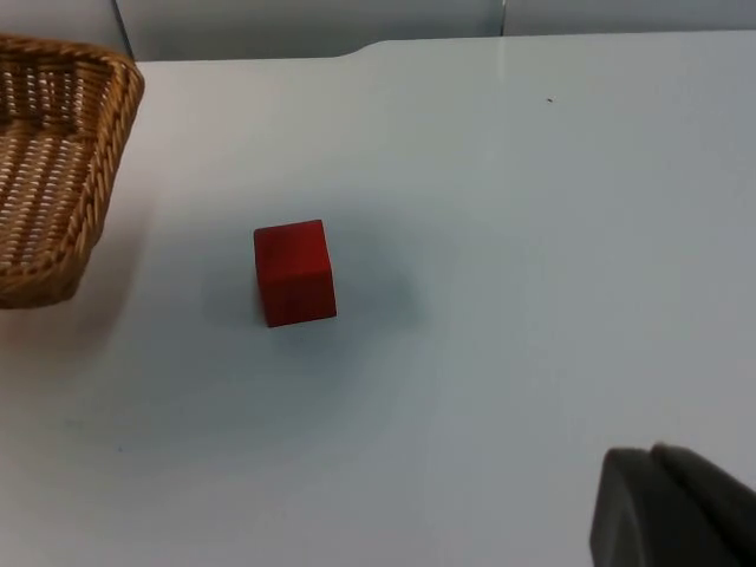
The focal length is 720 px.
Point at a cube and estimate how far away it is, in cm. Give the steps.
Position in the image: (293, 272)
Edges: (286, 225), (301, 322)
Apparent size = √((301 - 286)² + (322 - 225)²) = 98 px
Actual size ≈ 6.7 cm
Distance = focal length × actual size / apparent size = 720 × 6.7 / 98 = 49.2 cm
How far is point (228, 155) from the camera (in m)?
0.632
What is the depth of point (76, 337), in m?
0.501
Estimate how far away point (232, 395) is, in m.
0.463
